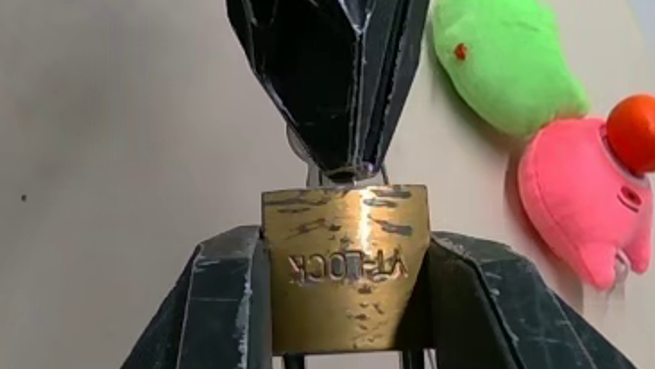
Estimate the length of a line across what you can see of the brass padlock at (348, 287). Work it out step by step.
True span ≈ 2.3 cm
Opposite edges: (344, 189), (351, 351)
Span in the image = √((351 - 344)² + (351 - 189)²) = 162 px
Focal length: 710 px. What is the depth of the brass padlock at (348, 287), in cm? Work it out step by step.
Depth = focal length · true span / span in the image = 710 · 2.3 / 162 = 10.1 cm
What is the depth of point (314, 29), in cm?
10.8
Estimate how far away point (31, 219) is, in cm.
21.8
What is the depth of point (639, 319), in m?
0.404
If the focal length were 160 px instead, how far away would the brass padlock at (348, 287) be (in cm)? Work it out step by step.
Depth = focal length · true span / span in the image = 160 · 2.3 / 162 = 2.3 cm
